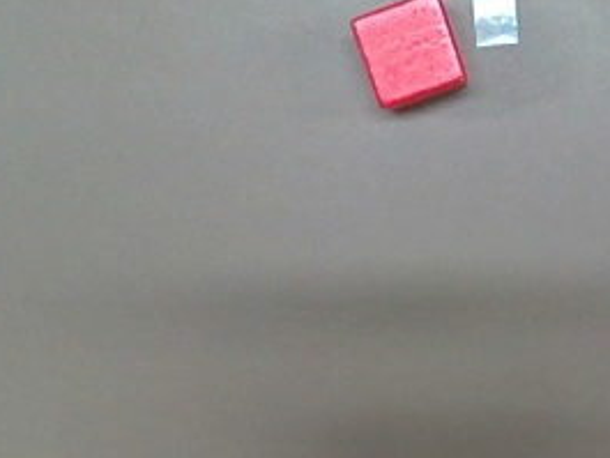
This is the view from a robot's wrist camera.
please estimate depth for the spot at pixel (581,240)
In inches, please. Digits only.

20.3

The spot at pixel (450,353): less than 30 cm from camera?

No.

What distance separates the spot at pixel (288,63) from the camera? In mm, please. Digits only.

536

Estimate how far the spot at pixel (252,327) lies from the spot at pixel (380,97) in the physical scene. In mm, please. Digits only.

165

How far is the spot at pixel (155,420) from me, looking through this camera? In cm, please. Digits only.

58.2

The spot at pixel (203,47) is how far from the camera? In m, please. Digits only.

0.544

